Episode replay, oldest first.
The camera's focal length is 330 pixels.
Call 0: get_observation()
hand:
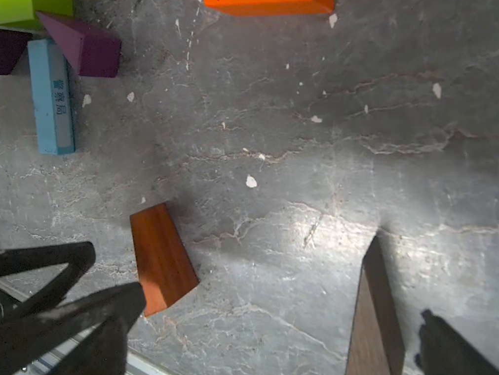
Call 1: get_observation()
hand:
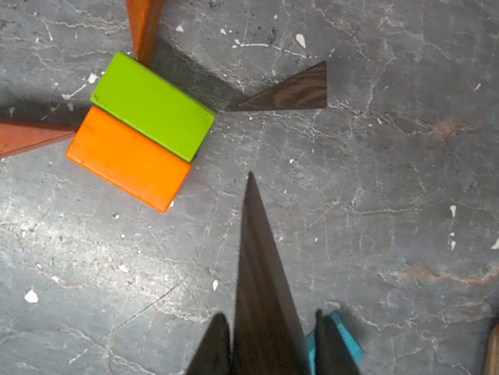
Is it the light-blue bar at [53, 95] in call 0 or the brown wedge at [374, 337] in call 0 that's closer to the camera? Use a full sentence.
From the camera's viewpoint, the closer of the light-blue bar at [53, 95] in call 0 and the brown wedge at [374, 337] in call 0 is the brown wedge.
